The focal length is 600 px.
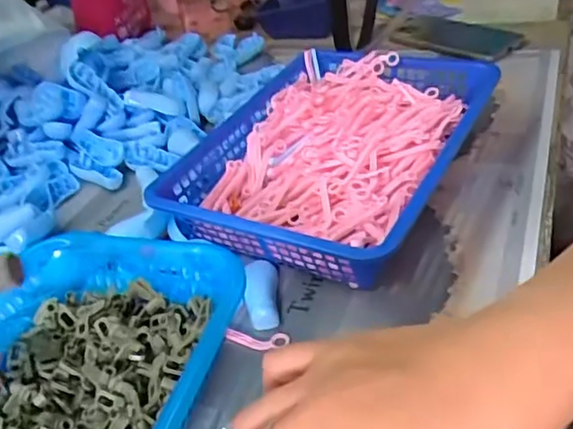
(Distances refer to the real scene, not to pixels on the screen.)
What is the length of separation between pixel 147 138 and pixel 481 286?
14.83 inches

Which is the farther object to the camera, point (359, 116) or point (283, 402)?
point (359, 116)

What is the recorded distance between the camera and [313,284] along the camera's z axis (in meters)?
0.46

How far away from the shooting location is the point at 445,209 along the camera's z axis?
0.51 m

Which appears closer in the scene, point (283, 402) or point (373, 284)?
point (283, 402)

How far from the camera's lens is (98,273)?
17.59 inches

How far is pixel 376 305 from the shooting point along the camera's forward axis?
431 millimetres

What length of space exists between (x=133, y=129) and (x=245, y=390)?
1.181 ft

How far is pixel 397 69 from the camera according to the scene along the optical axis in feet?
1.97

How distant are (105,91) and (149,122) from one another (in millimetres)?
58

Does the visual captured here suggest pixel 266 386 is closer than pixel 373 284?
Yes

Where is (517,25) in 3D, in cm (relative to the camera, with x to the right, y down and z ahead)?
(29.2, -23.9, 75.8)

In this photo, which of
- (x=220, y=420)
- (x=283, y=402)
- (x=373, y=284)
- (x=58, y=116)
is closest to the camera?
(x=283, y=402)

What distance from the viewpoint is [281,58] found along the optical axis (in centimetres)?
81.5

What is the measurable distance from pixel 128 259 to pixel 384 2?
65.8 centimetres

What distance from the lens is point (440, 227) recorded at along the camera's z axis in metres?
0.49

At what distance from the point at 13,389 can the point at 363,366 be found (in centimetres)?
26.2

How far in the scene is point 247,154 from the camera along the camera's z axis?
561mm

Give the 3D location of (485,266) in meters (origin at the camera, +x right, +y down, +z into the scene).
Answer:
(0.148, 0.038, 0.445)

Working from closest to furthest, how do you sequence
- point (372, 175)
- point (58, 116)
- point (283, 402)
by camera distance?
point (283, 402)
point (372, 175)
point (58, 116)

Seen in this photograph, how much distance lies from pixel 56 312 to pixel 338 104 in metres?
0.32

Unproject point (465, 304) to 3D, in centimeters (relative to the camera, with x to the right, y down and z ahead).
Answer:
(12.4, 6.2, 41.7)

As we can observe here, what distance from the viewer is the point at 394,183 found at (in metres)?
0.49
